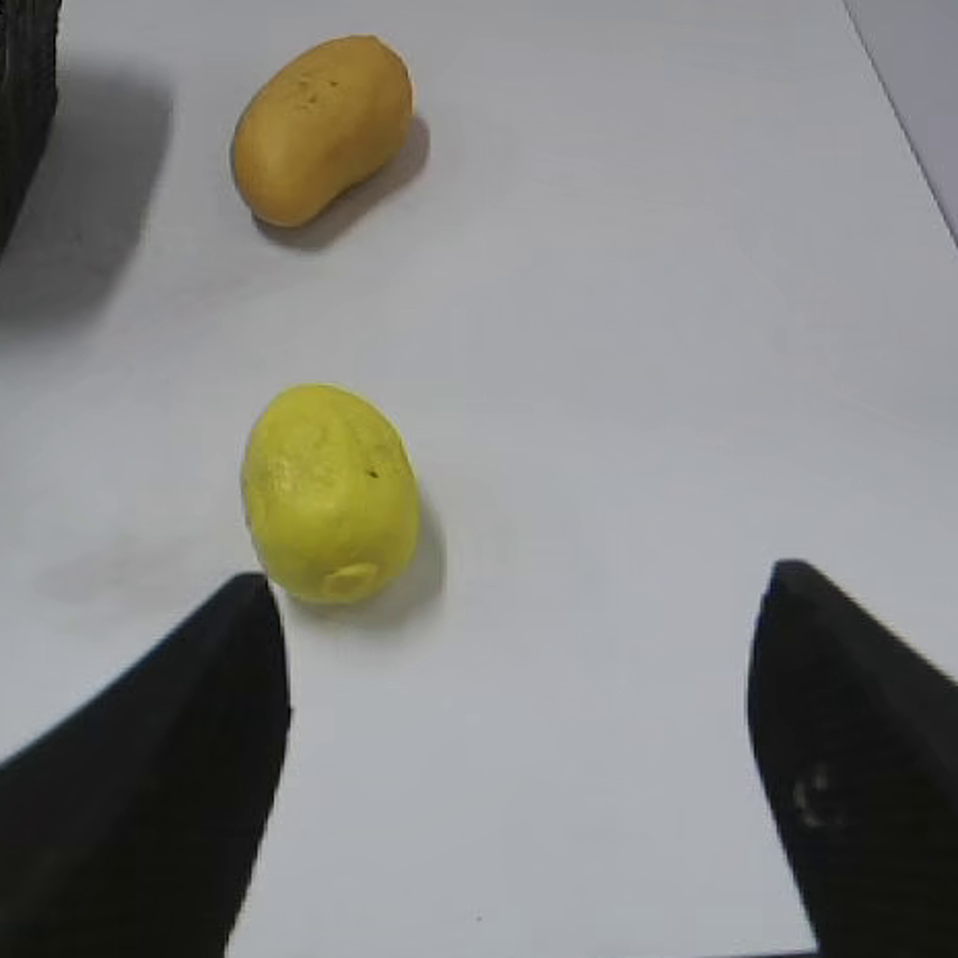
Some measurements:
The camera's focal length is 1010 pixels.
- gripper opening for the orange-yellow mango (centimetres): 6.4
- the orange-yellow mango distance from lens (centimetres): 46.3
